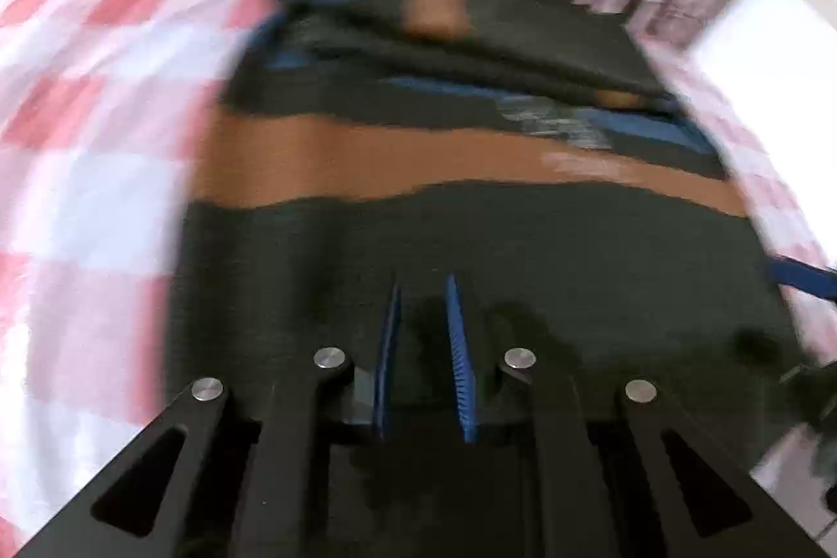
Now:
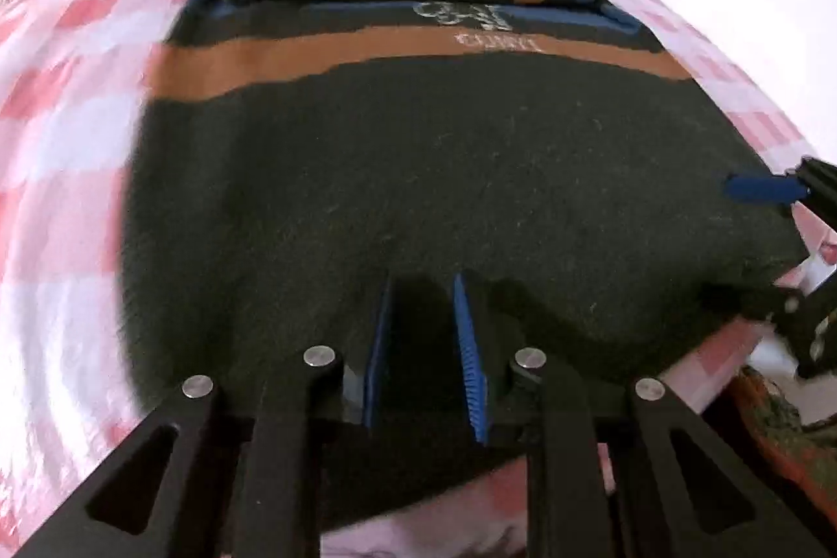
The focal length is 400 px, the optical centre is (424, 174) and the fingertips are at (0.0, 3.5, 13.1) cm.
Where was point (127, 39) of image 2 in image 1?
[169, 67]
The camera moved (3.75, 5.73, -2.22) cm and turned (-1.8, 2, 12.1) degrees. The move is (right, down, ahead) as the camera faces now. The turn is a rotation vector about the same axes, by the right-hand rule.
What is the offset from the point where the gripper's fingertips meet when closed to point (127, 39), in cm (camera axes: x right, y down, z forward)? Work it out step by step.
In image 1: (169, 67)
Lens distortion: too large to triangulate
Depth by eye ≈ 20.3 cm
Right of the camera ≈ -20.1 cm
Down from the camera ≈ -9.1 cm
From the fingertips = (right, down, depth) − fingertips = (-20.1, -9.1, 20.3) − (0.0, 3.5, 13.1) = (-20.1, -12.6, 7.2) cm
Between the fingers? no
